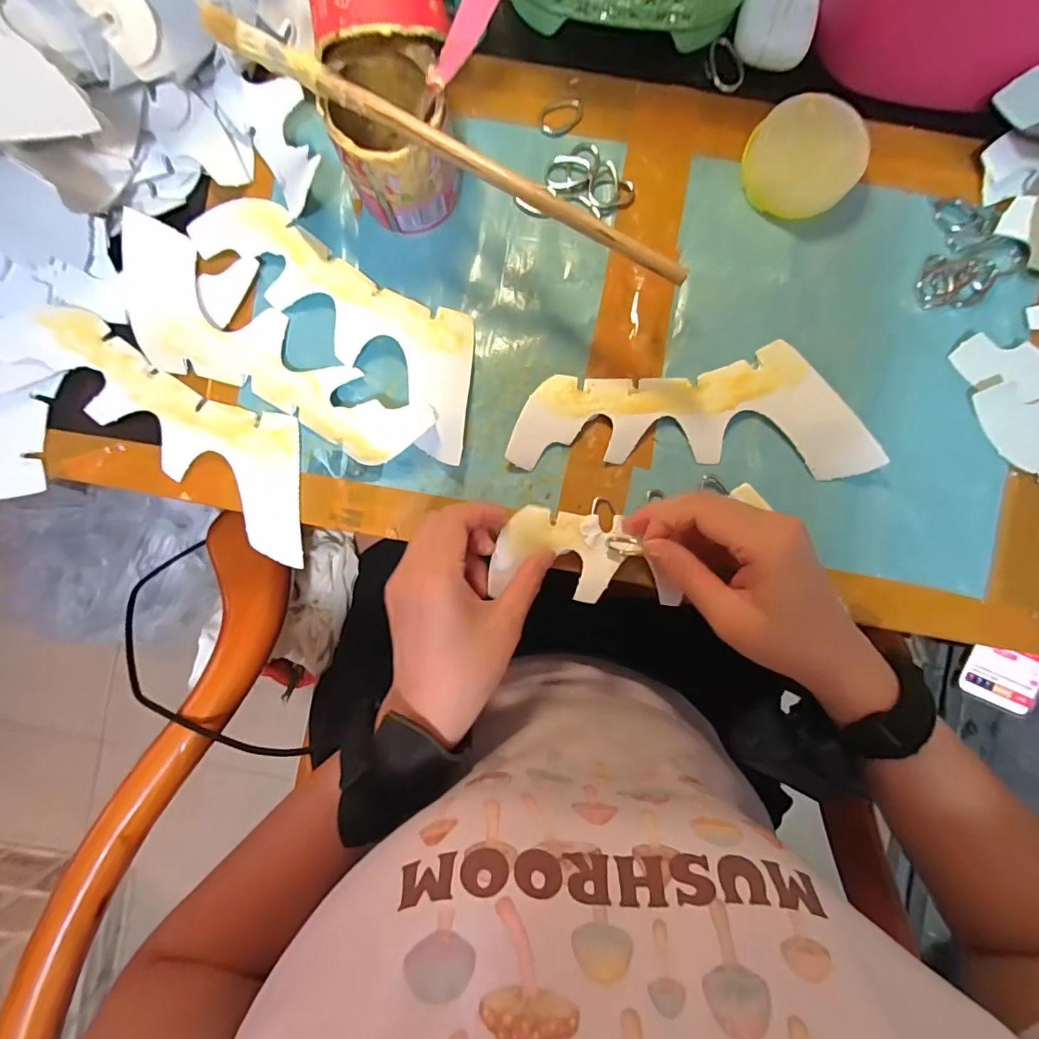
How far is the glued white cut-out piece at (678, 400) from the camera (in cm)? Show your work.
Edge pixels: (506, 449), (889, 461)
Real size across the line of sight ~ 24.2 cm
Size in pixels = sqrt((889 - 506)**2 + (461 - 449)**2) = 383 px
Focal length ~ 490 px
Distance from the camera = focal length * real size / size in pixels = 490 * 24.2 / 383 = 31.0 cm
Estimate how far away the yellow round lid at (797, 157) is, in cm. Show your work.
Edge pixels: (741, 156), (869, 156)
Real size across the line of sight ~ 7.8 cm
Size in pixels = 869 - 741 = 128 px
Distance from the camera = focal length * real size / size in pixels = 490 * 7.8 / 128 = 29.9 cm
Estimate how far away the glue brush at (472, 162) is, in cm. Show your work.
Edge pixels: (198, 12), (683, 281)
Real size across the line of sight ~ 26.9 cm
Size in pixels = sqrt((683 - 198)**2 + (281 - 12)**2) = 555 px
Distance from the camera = focal length * real size / size in pixels = 490 * 26.9 / 555 = 23.7 cm
